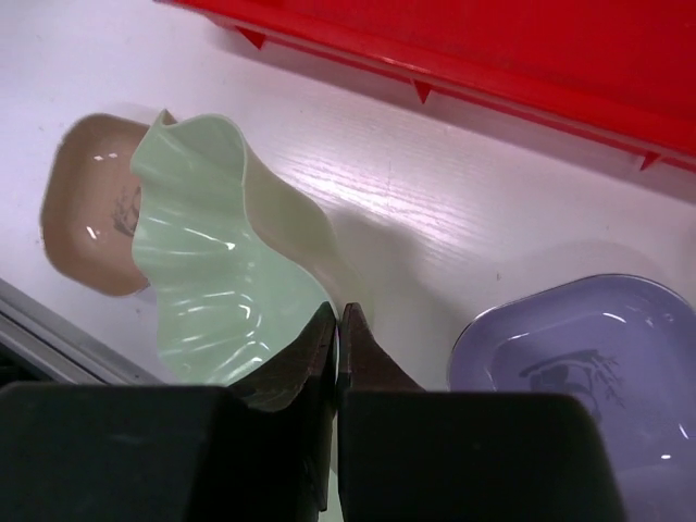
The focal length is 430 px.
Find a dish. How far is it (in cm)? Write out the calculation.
Pixel: (90, 209)
Edges: (93, 115), (93, 288)
Apparent span = 288 - 115 = 173 px
Physical span ≈ 14.9 cm
Distance from the camera = focal length · physical span / apparent span = 430 · 14.9 / 173 = 37.0 cm
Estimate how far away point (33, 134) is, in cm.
42.8
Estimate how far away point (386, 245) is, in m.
0.312
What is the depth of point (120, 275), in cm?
37.6
